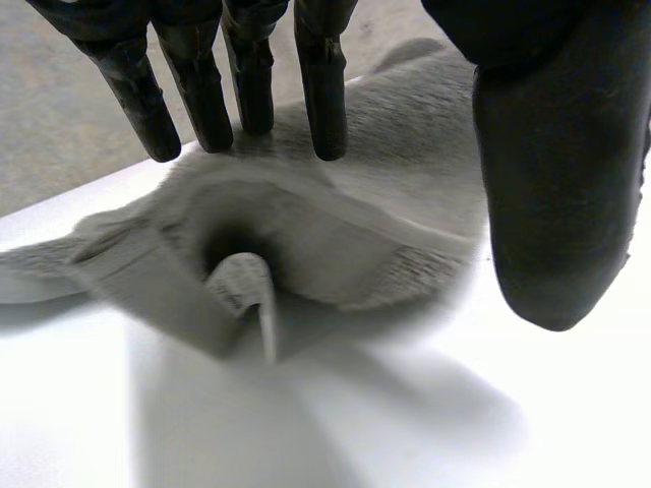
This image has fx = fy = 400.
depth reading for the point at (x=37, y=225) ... 48.8 cm.
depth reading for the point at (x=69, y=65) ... 52.3 cm.
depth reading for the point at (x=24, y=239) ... 45.8 cm.
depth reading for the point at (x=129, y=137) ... 58.5 cm.
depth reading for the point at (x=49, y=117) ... 53.0 cm.
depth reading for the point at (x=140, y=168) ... 57.6 cm.
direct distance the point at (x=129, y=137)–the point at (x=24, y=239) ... 20.7 cm.
